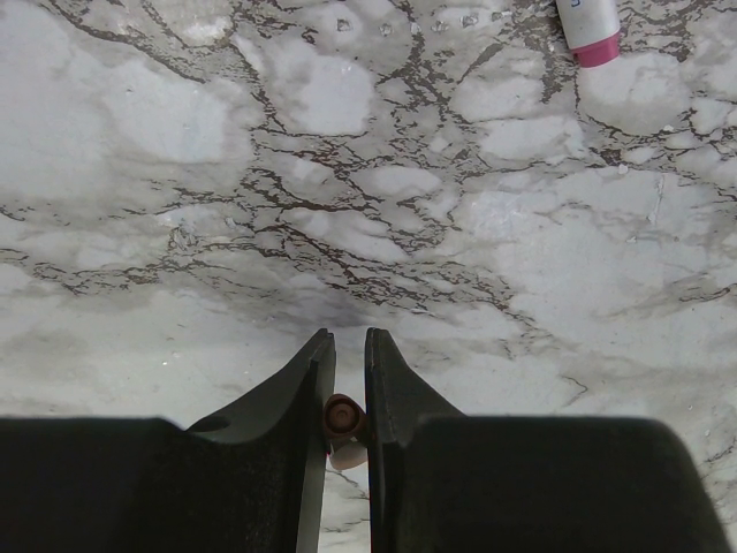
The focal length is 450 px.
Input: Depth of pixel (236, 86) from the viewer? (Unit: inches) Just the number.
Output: 4.8
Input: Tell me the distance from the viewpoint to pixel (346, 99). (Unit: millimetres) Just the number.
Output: 126
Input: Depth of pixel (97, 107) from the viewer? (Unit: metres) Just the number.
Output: 0.119
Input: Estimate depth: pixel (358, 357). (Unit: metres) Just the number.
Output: 0.166
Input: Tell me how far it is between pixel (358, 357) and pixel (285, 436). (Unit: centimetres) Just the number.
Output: 10.2
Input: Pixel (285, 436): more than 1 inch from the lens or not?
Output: Yep
